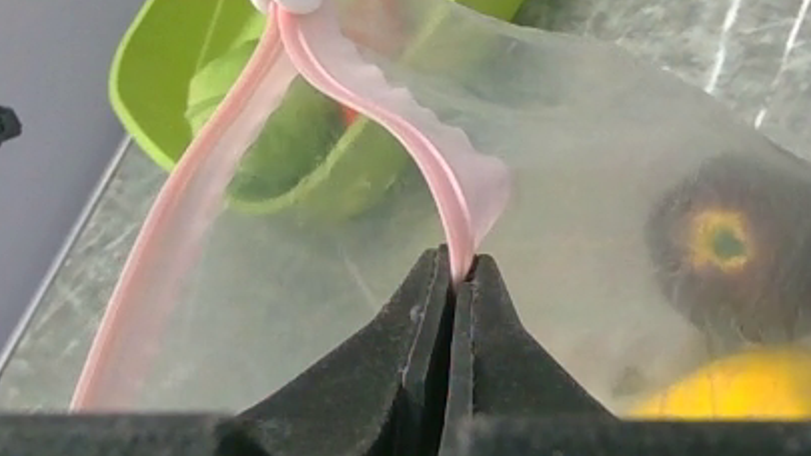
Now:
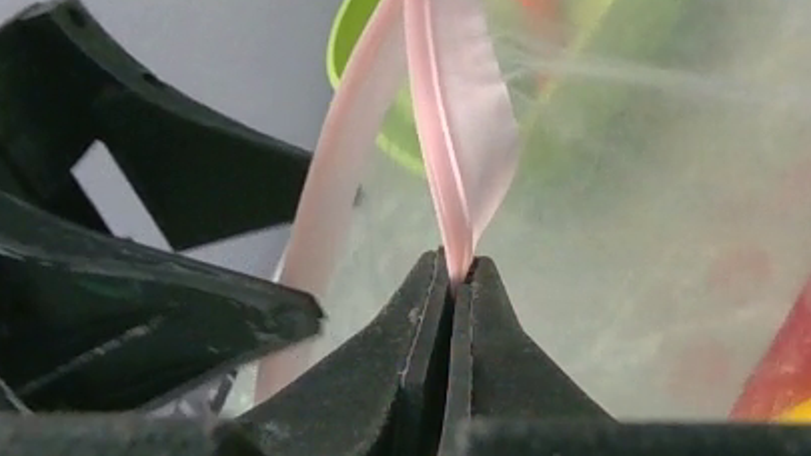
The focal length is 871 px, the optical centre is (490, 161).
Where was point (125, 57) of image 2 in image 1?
moved
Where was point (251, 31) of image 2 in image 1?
[17, 48]
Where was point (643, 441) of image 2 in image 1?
on the gripper
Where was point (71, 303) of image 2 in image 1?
moved
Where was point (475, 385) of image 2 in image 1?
on the gripper
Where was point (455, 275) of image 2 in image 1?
on the gripper
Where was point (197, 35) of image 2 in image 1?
out of view
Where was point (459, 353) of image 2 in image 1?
on the gripper
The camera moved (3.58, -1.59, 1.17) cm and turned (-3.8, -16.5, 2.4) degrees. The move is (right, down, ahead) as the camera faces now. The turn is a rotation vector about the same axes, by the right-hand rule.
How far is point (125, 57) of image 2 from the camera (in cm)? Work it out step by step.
Same point in image 1: it moved, so can't triangulate
Depth ≈ 29.6 cm
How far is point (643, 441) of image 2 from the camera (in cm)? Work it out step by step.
Same point in image 1: it moves with the camera, so can't triangulate
Depth ≈ 3.4 cm
